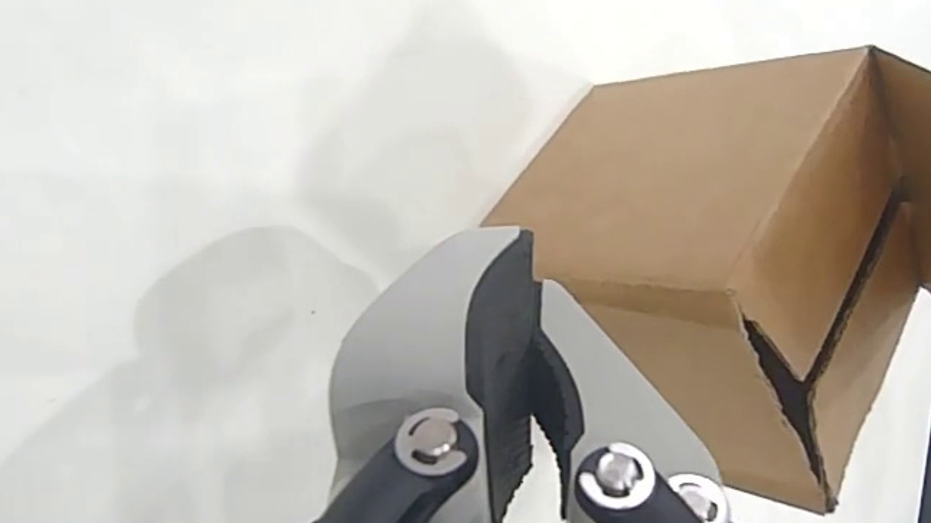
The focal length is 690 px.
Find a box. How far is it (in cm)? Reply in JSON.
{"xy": [755, 224], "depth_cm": 13.4}
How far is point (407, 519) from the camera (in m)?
0.07
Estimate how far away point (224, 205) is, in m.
0.13
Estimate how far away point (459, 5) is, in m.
0.17
